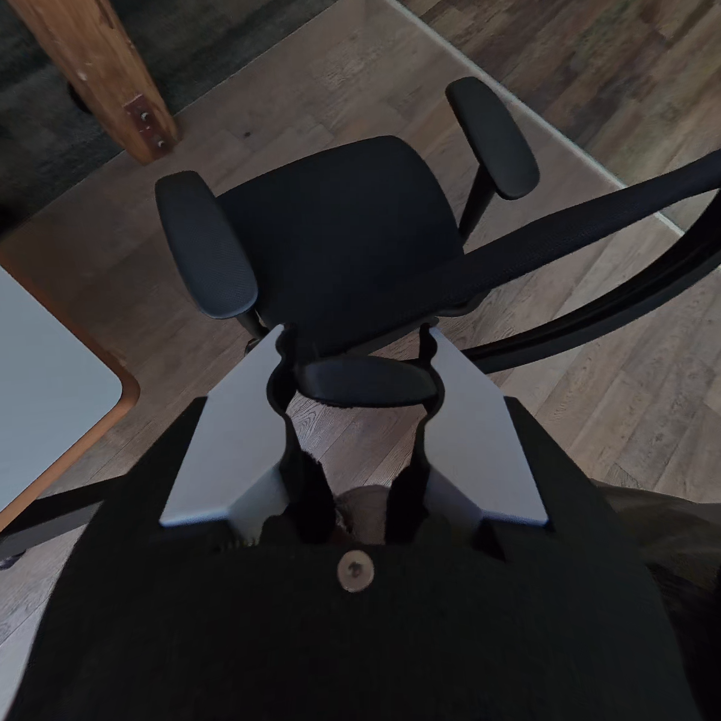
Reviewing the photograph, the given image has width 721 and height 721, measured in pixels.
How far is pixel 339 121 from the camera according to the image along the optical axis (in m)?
1.287

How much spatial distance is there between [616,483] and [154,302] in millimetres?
1792

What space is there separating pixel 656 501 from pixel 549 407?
0.983m

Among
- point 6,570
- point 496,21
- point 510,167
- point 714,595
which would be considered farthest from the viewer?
point 496,21

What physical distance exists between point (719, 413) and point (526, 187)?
1424mm

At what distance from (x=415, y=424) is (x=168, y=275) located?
103.2 cm

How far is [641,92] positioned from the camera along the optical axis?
1.513m

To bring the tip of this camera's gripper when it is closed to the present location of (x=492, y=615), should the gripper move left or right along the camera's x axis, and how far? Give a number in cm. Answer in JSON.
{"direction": "right", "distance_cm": 2.0}

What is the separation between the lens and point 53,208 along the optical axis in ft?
3.575

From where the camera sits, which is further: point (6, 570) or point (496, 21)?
point (496, 21)

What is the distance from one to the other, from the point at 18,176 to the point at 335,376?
1.738 meters

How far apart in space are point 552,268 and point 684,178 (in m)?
1.325

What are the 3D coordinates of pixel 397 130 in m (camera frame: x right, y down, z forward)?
(0.160, -0.998, 1.310)

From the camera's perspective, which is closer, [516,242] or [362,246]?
[516,242]

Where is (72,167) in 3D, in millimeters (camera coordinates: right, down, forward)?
(-1074, -719, 1128)

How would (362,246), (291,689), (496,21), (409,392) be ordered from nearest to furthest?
(291,689) → (409,392) → (362,246) → (496,21)

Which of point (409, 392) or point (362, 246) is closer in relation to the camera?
point (409, 392)

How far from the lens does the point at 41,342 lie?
33.6 centimetres

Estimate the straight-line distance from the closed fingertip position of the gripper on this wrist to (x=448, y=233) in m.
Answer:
0.631

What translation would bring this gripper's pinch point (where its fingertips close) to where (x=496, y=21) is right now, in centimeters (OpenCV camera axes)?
(67.6, -167.3, 135.3)

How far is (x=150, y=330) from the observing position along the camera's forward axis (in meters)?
1.043

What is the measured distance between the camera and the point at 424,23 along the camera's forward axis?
1.448 m

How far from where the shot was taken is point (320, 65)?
1336 mm

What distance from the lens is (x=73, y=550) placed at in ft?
0.190

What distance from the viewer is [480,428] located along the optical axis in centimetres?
8.2

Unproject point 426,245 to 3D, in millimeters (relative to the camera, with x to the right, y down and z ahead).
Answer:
(146, -256, 674)

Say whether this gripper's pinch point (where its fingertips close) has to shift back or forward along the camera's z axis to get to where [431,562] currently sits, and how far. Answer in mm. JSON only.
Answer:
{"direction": "back", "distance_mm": 102}
